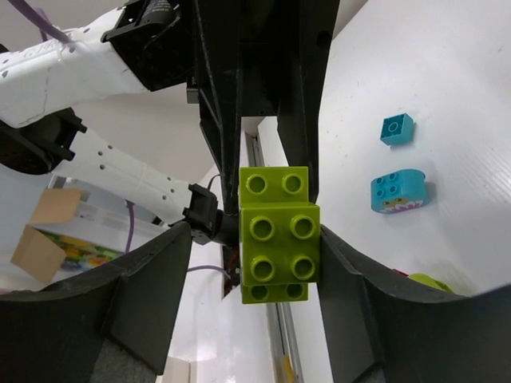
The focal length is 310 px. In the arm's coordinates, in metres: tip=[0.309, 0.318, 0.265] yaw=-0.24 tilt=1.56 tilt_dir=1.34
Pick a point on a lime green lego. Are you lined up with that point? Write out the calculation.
Lime green lego: at (295, 291)
Going straight down, the gripper lands at: (467, 326)
Offset right in the image ≈ 0.005 m, ignoring height (the point only appears left of the landing spot because of the viewpoint)
Offset up in the image ≈ -0.026 m, ignoring height (the point only appears above the landing spot because of the viewpoint)
Image right, in the arm's axes = (cos(yaw), sin(yaw)) = (cos(-0.24), sin(-0.24)) = (0.971, -0.238)
Image up, in the arm's axes = (-sin(yaw), cos(yaw)) = (0.238, 0.971)
Move = offset right × image right + offset up × image up = 0.005 × (0.971, -0.238) + (-0.026) × (0.238, 0.971) = (-0.001, -0.026) m
Target = tip + move = (0.309, 0.318) + (-0.001, -0.026) = (0.308, 0.292) m
Length of the move = √((-0.001)² + (-0.026)²) = 0.026 m
Lined up (within 0.02 m)? 0.026 ≥ 0.02, so no
